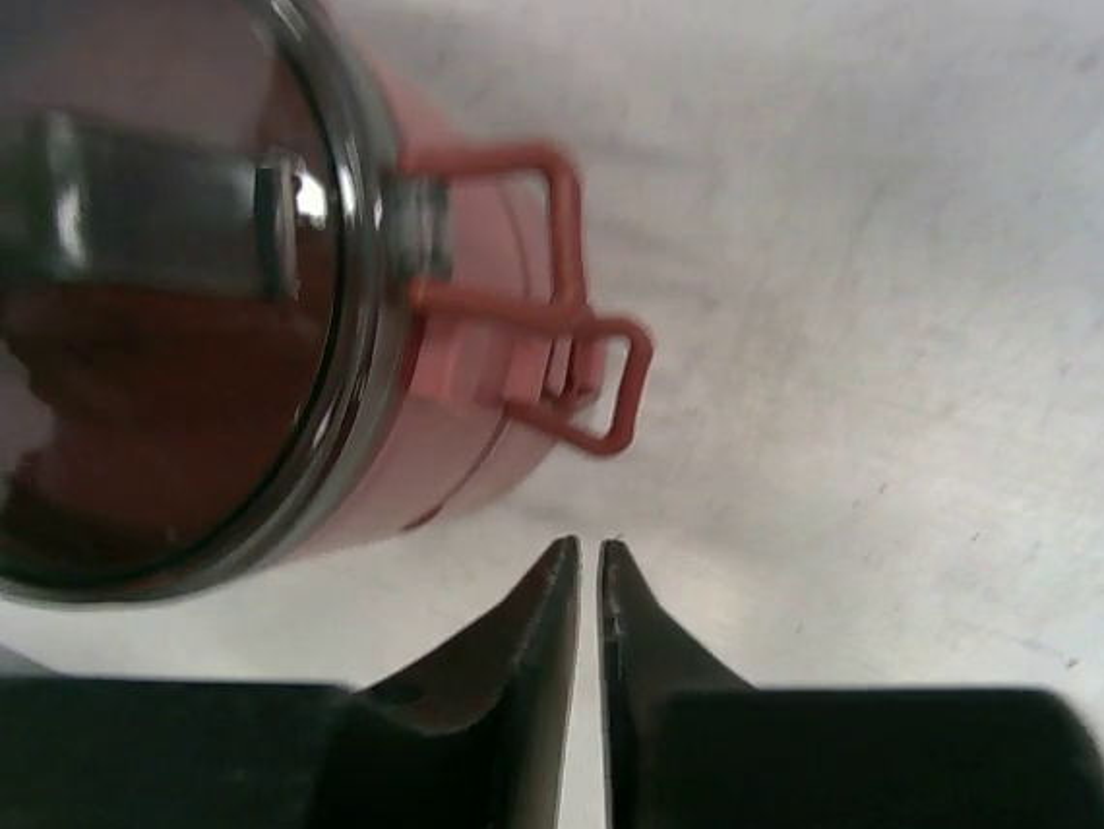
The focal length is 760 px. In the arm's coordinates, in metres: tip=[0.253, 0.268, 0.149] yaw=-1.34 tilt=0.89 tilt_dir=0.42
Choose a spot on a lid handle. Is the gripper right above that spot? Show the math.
Lid handle: at (105, 202)
Where the gripper would land: (685, 513)
Error right in the picture ~ -0.064 m
Error up in the picture ~ 0.059 m
Picture right, in the arm's axes = (cos(yaw), sin(yaw)) = (cos(-1.34), sin(-1.34)) = (0.229, -0.973)
Picture up, in the arm's axes = (-sin(yaw), cos(yaw)) = (0.973, 0.229)
Move = error right * picture right + error up * picture up = -0.064 * (0.229, -0.973) + 0.059 * (0.973, 0.229) = (0.043, 0.076) m
Target = tip + move = (0.253, 0.268) + (0.043, 0.076) = (0.296, 0.344) m
Length of the move = sqrt(0.043**2 + 0.076**2) = 0.087 m
Lined up (within 0.02 m)? 0.087 >= 0.02, so no
